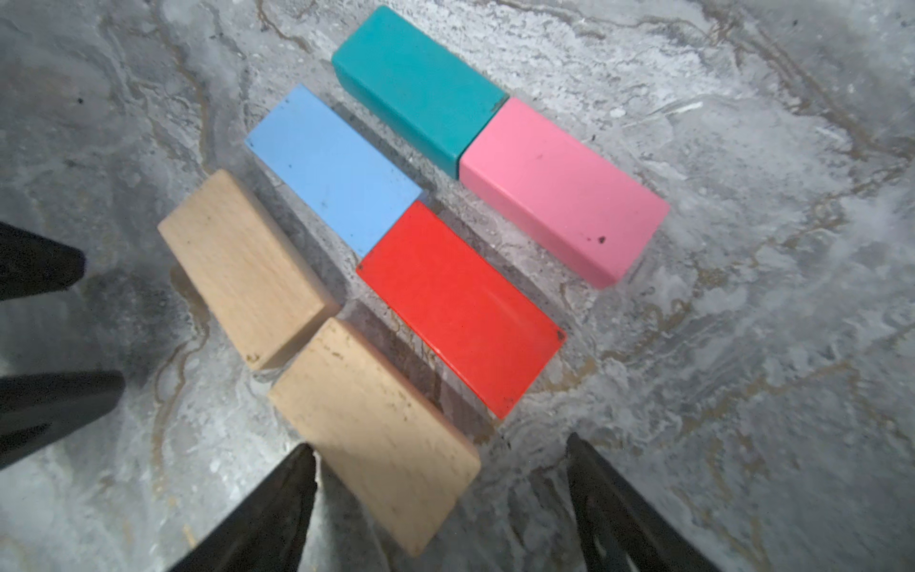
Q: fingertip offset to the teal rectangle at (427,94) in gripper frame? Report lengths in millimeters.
left: 7, then up: 92, then forward: 60
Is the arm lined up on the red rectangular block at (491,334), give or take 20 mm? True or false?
false
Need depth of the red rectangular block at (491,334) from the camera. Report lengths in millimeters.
92
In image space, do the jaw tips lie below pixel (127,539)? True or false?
false
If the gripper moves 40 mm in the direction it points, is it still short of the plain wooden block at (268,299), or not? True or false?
false
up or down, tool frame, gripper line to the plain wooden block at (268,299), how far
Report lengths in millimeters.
up: 39
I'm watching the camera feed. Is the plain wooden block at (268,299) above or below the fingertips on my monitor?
above
